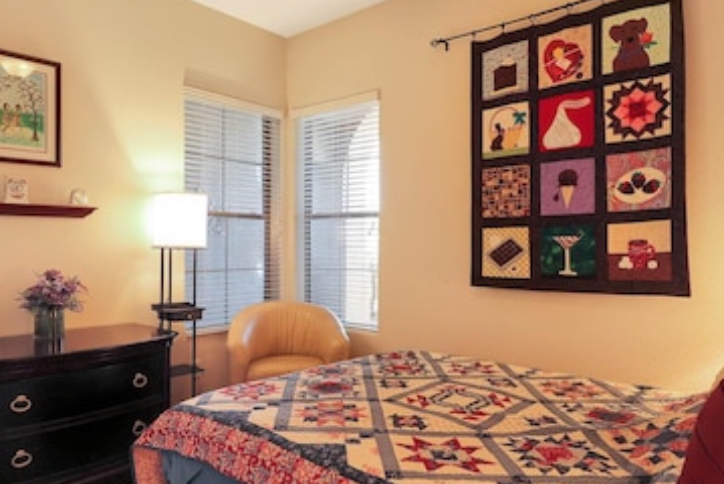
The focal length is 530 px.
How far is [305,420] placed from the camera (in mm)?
1666

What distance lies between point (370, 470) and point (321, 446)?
0.61 feet

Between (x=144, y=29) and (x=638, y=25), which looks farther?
(x=144, y=29)

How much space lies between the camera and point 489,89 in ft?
9.98

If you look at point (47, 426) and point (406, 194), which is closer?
point (47, 426)

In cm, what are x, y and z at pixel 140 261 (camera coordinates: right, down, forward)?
(-141, 12, 331)

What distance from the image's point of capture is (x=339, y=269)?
3951 mm

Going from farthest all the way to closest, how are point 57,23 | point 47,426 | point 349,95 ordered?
point 349,95 > point 57,23 > point 47,426

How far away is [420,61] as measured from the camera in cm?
340

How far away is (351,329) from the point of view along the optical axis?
3784 millimetres

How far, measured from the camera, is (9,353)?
2.34m

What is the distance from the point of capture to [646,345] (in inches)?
99.7

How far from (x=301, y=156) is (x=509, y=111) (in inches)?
71.0

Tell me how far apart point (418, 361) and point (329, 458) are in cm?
119

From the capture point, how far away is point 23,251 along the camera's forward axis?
2.80 metres

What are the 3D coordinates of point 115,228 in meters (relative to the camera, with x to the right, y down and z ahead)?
(-1.51, -0.08, 3.20)

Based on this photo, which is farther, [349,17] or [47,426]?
[349,17]

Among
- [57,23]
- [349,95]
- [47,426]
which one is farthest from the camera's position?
[349,95]

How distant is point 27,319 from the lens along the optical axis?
2.83 m

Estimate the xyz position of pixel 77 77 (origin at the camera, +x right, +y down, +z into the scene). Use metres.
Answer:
(-1.66, -0.96, 3.05)

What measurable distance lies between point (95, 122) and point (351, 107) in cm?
169

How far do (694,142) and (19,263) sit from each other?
3.42 m

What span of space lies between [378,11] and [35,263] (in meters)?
2.67
